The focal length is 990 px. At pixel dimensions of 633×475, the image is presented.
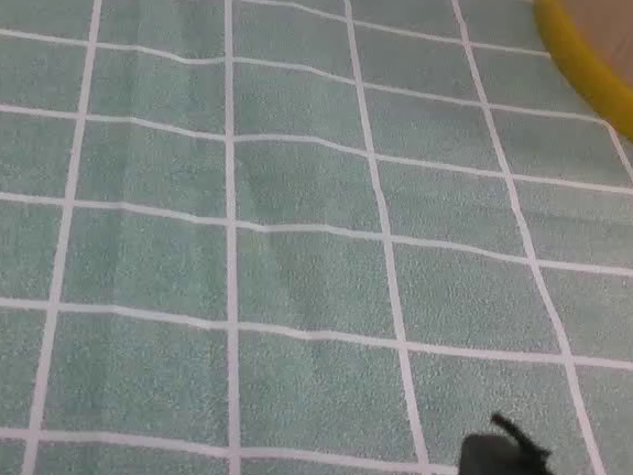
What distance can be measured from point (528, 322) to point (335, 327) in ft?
0.195

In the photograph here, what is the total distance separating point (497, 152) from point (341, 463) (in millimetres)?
146

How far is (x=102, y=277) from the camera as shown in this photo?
0.263 meters

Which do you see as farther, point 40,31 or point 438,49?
point 438,49

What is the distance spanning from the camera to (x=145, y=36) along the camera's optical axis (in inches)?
13.57

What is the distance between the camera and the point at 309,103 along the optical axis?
34.1 centimetres

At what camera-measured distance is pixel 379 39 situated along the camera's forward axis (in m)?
0.379

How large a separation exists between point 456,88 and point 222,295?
144mm

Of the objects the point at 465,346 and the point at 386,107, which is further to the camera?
the point at 386,107

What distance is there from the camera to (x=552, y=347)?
0.943 ft

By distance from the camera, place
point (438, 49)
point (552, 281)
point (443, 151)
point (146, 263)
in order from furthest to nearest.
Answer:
point (438, 49) > point (443, 151) > point (552, 281) > point (146, 263)

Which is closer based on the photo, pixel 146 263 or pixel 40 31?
pixel 146 263

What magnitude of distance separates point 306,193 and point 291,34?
8.5cm

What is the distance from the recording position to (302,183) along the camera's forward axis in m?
0.311

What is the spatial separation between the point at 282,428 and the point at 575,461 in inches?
3.02

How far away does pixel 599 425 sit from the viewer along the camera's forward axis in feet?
0.891

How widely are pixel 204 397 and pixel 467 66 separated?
191 millimetres

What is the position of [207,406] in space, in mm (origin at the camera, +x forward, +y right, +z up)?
(242, -27, -41)

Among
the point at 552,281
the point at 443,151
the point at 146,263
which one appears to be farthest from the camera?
the point at 443,151

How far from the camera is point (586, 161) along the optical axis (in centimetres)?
35.7

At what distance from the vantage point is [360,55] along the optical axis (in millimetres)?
369

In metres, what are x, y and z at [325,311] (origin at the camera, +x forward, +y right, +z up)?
(0.275, 0.002, -0.020)

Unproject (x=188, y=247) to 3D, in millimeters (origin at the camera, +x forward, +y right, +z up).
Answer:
(279, -36, -3)
